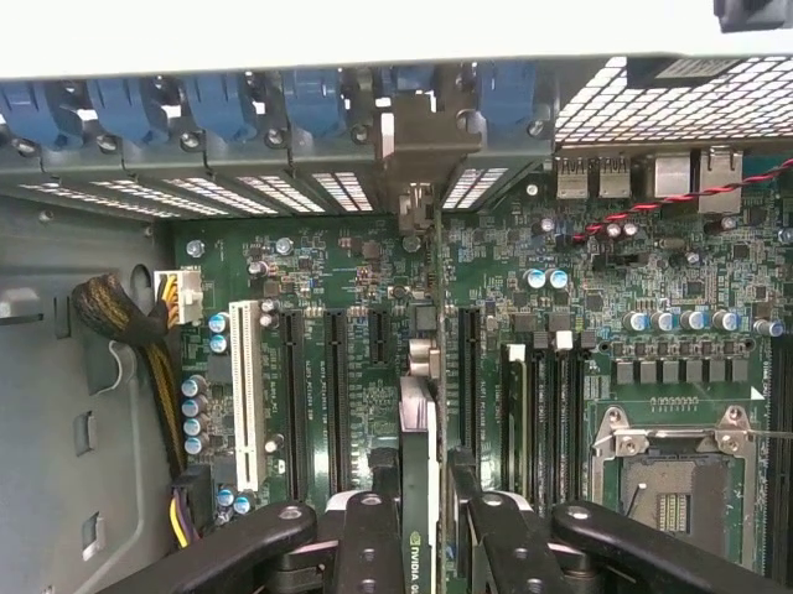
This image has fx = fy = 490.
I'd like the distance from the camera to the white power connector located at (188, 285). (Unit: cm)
Roughly 21.1 centimeters.
